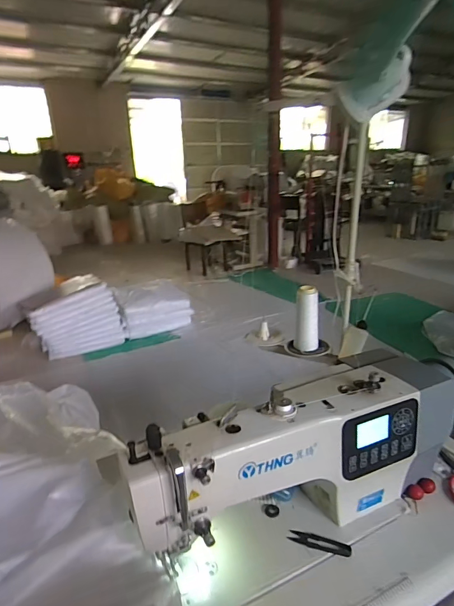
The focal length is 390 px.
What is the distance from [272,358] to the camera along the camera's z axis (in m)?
2.422

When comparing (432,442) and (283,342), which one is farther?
(283,342)

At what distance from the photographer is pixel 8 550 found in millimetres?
517

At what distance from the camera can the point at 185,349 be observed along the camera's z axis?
9.433 feet

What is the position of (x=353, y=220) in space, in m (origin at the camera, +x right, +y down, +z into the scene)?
(0.287, -0.177, 0.891)

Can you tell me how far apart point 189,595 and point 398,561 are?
0.318 meters

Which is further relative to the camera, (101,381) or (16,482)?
(101,381)

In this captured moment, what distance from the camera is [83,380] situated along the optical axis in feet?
8.347

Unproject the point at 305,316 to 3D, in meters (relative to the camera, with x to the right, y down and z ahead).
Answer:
(0.211, 0.047, 1.037)

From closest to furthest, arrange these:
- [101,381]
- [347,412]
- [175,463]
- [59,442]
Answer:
[175,463] → [347,412] → [59,442] → [101,381]

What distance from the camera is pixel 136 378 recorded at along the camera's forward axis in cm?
260.7

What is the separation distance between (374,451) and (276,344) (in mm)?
564

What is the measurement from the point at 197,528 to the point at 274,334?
0.711 meters

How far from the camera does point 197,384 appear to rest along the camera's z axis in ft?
8.308

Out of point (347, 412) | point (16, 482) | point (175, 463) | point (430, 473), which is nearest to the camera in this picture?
point (175, 463)

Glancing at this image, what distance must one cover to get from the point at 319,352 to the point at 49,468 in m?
0.698

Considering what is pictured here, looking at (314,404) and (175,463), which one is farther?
(314,404)

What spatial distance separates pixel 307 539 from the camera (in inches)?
23.20

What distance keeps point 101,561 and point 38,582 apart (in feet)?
0.262

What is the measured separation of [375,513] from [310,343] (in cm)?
48.7

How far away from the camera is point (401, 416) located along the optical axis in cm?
59.0

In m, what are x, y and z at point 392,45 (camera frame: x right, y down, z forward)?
(0.289, -0.440, 0.721)

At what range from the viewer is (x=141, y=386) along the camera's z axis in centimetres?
255.9
